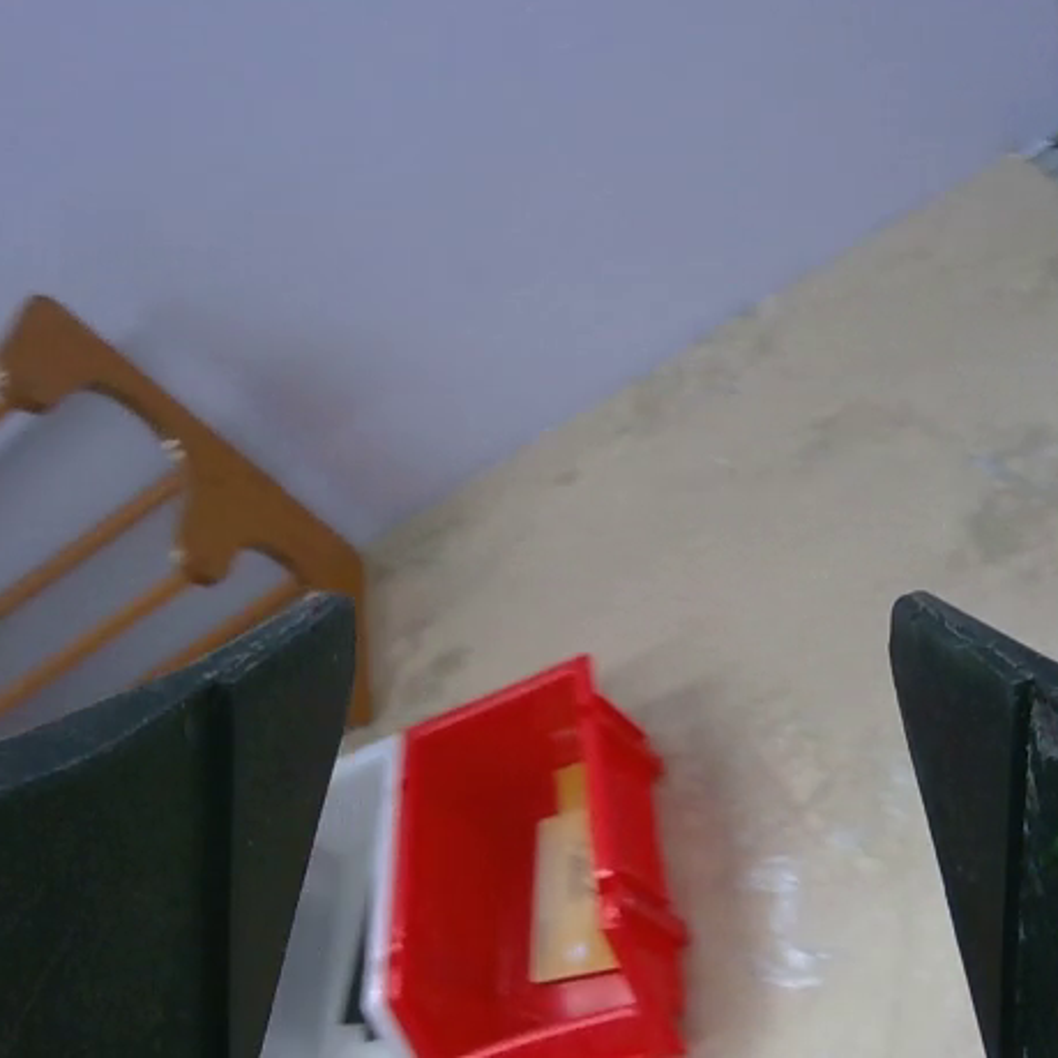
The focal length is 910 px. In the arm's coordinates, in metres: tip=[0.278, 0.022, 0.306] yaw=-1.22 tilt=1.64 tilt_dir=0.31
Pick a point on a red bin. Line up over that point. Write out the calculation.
Red bin: at (492, 768)
Going straight down, the gripper lands at: (1021, 1030)
Offset right in the image: about -0.234 m
Offset up in the image: about 0.151 m
Image right, in the arm's axes = (cos(yaw), sin(yaw)) = (cos(-1.22), sin(-1.22)) = (0.344, -0.939)
Image up, in the arm's axes = (-sin(yaw), cos(yaw)) = (0.939, 0.344)
Move = offset right * image right + offset up * image up = -0.234 * (0.344, -0.939) + 0.151 * (0.939, 0.344) = (0.061, 0.272) m
Target = tip + move = (0.278, 0.022) + (0.061, 0.272) = (0.339, 0.294) m
Distance to move = sqrt(0.061^2 + 0.272^2) = 0.279 m
Already lined up (within 0.02 m)? 0.279 >= 0.02, so no
